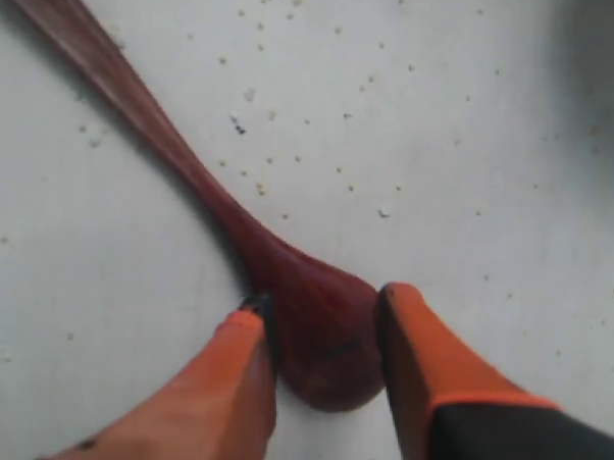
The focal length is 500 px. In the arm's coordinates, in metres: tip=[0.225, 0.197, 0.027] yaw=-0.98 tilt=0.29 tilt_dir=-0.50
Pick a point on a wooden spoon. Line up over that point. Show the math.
Wooden spoon: pixel (154, 123)
Going straight down, the gripper lands at: (306, 292)
Offset right in the picture ≈ -0.038 m
Offset up in the picture ≈ 0.047 m
Picture right, in the arm's axes = (cos(yaw), sin(yaw)) = (cos(-0.98), sin(-0.98)) = (0.557, -0.830)
Picture up, in the arm's axes = (-sin(yaw), cos(yaw)) = (0.830, 0.557)
Move = offset right · picture right + offset up · picture up = -0.038 · (0.557, -0.830) + 0.047 · (0.830, 0.557) = (0.018, 0.058) m
Goal = tip + move = (0.225, 0.197) + (0.018, 0.058) = (0.243, 0.255) m
Distance to move = √(0.018² + 0.058²) = 0.061 m
Lined up already (within 0.02 m)? 0.061 ≥ 0.02, so no
